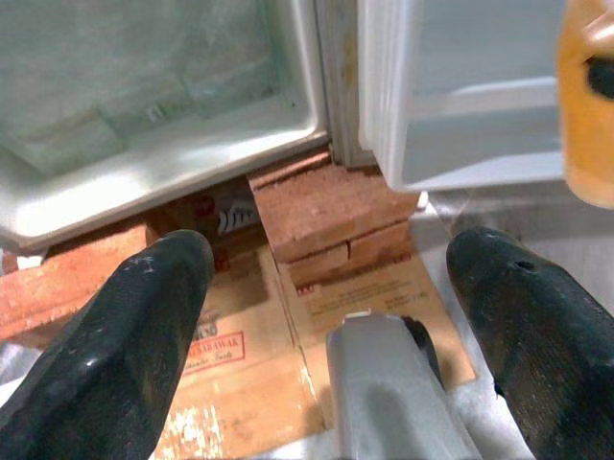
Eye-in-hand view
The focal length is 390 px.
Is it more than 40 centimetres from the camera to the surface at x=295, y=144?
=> Yes
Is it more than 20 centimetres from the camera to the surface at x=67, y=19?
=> Yes
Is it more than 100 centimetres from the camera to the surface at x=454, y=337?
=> No
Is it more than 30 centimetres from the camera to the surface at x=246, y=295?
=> Yes
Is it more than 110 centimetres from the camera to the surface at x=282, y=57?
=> No
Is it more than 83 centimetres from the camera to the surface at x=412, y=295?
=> No
